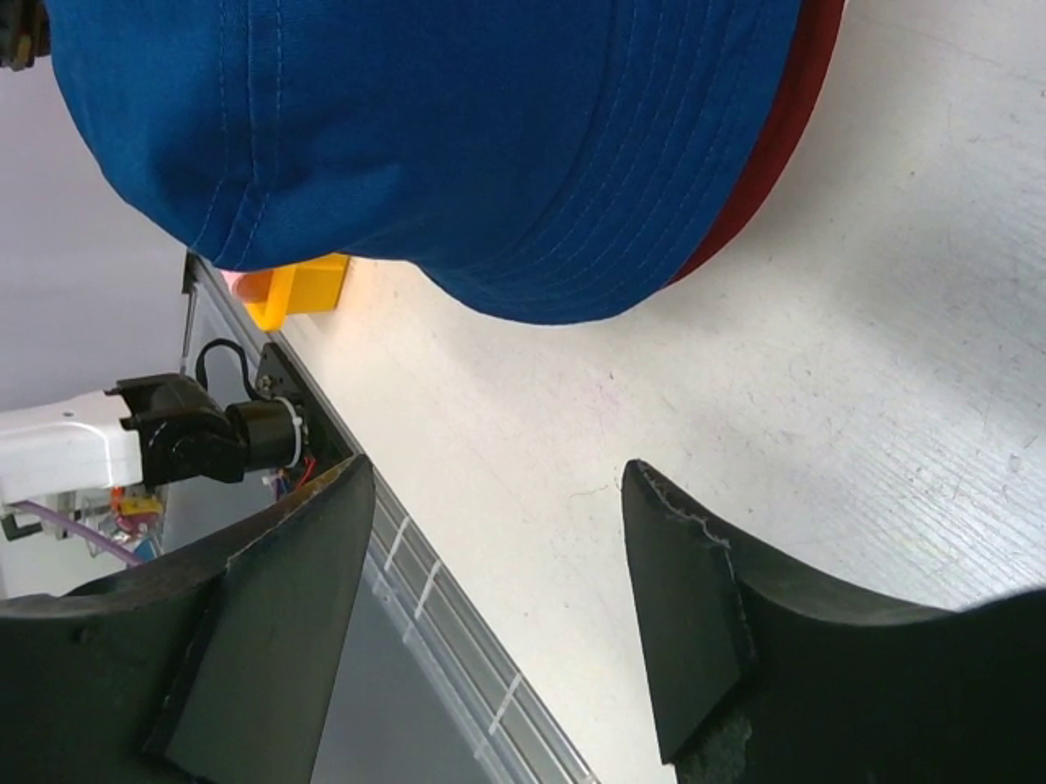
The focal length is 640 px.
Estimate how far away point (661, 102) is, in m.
0.171
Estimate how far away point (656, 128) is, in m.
0.176
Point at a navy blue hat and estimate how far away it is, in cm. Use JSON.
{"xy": [546, 154], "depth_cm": 17.0}
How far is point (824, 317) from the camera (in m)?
0.257
